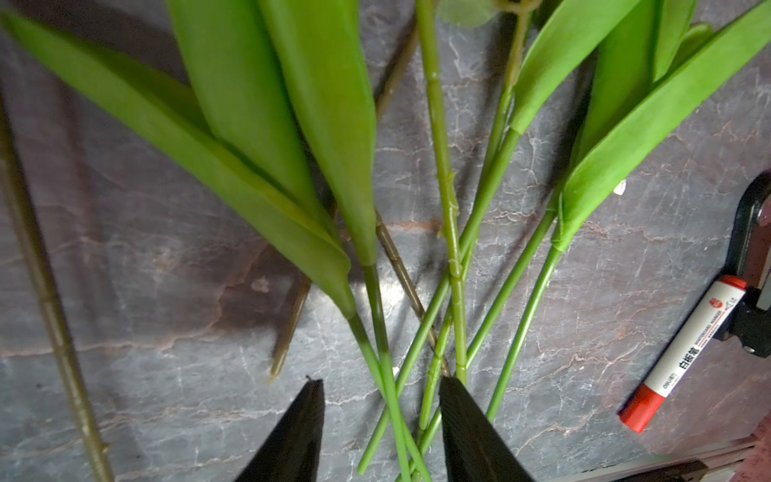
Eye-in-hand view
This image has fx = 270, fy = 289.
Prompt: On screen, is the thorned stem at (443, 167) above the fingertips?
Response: Yes.

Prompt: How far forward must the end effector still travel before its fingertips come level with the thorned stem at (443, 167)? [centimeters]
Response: 2.9 centimeters.

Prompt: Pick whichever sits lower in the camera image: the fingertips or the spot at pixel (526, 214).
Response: The fingertips.

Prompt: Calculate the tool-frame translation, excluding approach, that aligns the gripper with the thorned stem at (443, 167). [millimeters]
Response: Right: 20 millimeters and up: 67 millimeters.

